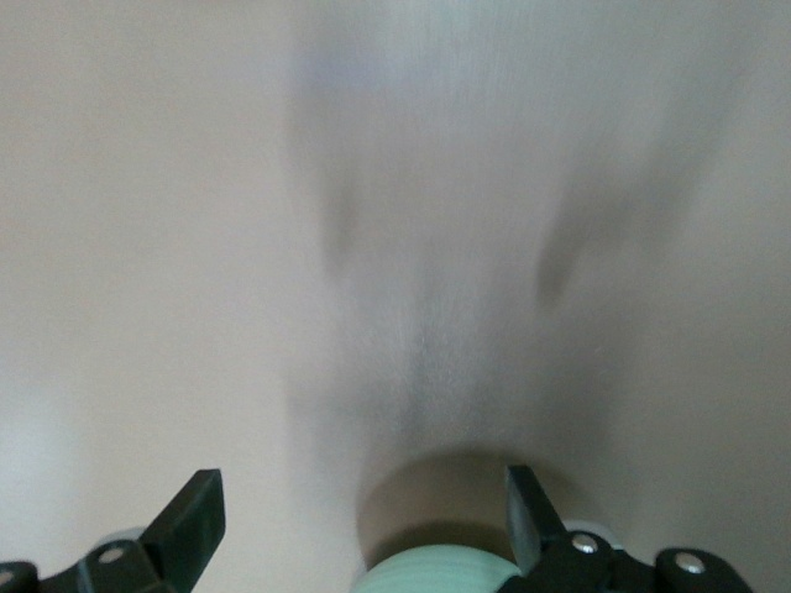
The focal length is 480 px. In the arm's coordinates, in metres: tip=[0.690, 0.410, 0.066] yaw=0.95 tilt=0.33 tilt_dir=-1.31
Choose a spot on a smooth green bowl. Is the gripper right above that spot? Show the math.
Smooth green bowl: at (429, 568)
Going straight down, the gripper lands at: (403, 375)
Offset right in the picture ≈ 0.018 m
Offset up in the picture ≈ -0.082 m
Picture right, in the arm's axes = (cos(yaw), sin(yaw)) = (cos(0.95), sin(0.95)) = (0.582, 0.813)
Picture up, in the arm's axes = (-sin(yaw), cos(yaw)) = (-0.813, 0.582)
Move = offset right × picture right + offset up × picture up = 0.018 × (0.582, 0.813) + (-0.082) × (-0.813, 0.582) = (0.077, -0.033) m
New position = tip + move = (0.690, 0.410) + (0.077, -0.033) = (0.767, 0.377) m
Distance to move = √(0.077² + (-0.033)²) = 0.084 m
Lined up (within 0.02 m)? 0.084 ≥ 0.02, so no
